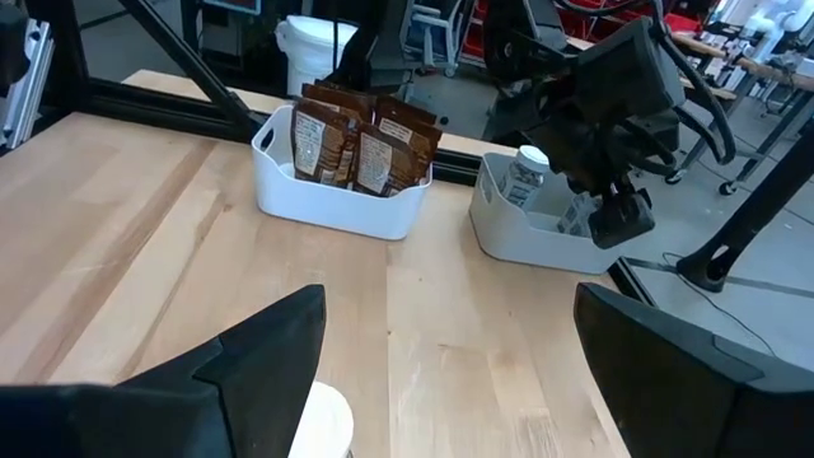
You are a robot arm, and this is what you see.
Question: Sweeping your eyes right to left across the picture, which one do you see second, the jar or the small brown crinkled packet located at (386, 160)?
(A) the jar
(B) the small brown crinkled packet
Answer: (B) the small brown crinkled packet

Question: Is the small brown crinkled packet located at (386, 160) the wrong answer to 'which is more to the right in this image, the small brown crinkled packet located at (386, 160) or the jar?'
(A) no
(B) yes
Answer: (B) yes

